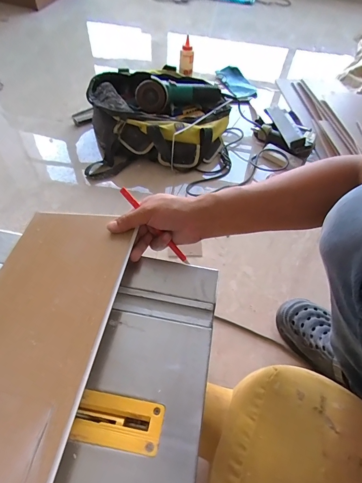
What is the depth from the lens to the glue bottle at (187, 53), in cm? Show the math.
Edges: (188, 34), (185, 75)
True size parallel to the image plane ~ 15.7 cm
Size in pixels = sqrt((188 - 185)**2 + (75 - 34)**2) = 41 px
Focal length ~ 290 px
Depth = focal length * true size / size in pixels = 290 * 15.7 / 41 = 111.0 cm
